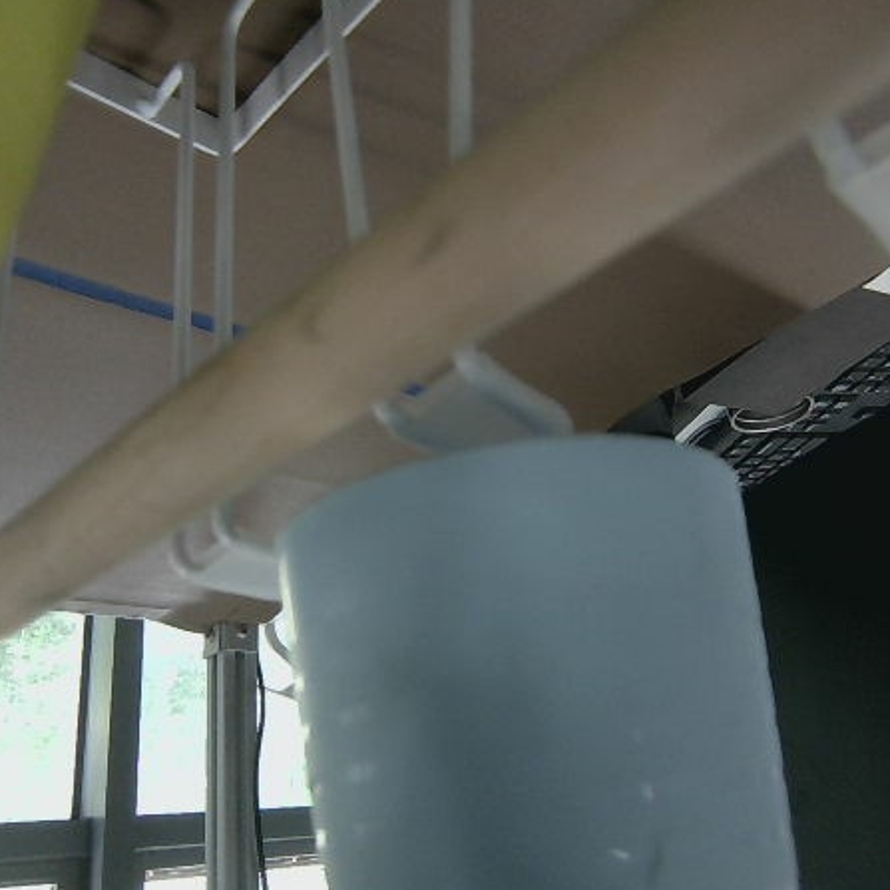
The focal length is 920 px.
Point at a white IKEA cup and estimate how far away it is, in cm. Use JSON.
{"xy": [530, 656], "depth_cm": 9.6}
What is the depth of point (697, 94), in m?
0.058
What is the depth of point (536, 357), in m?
0.429
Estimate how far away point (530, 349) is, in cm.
42.3
